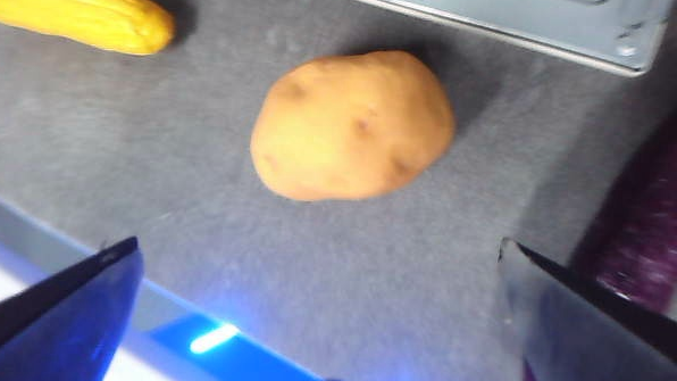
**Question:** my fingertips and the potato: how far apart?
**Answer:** About 7.5 centimetres

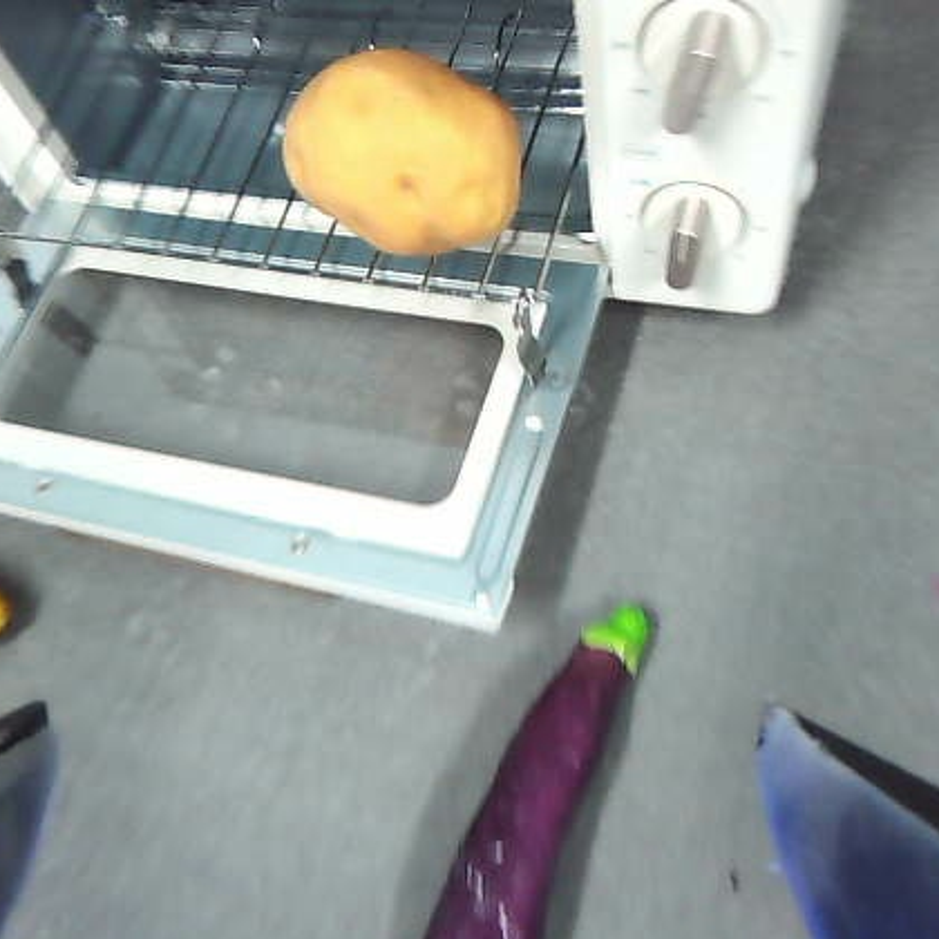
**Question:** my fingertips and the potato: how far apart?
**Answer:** About 24.7 centimetres

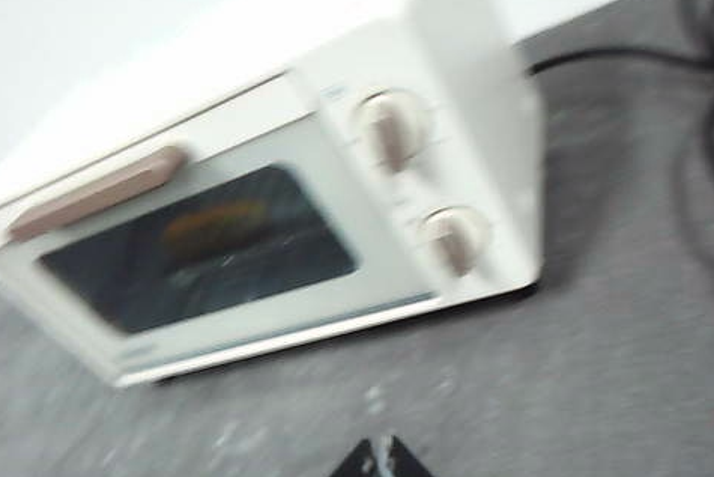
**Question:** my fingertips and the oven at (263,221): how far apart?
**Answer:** About 29.4 centimetres

